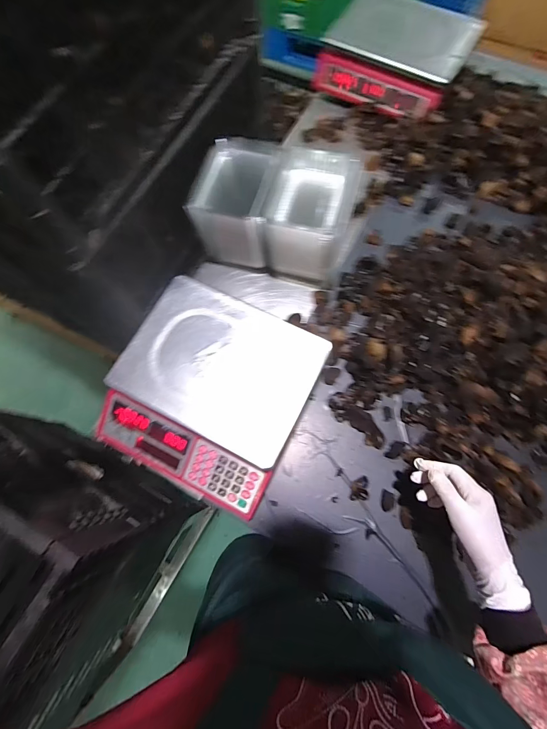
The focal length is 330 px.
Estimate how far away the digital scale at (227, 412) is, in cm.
54.1
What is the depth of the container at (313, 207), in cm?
61.5
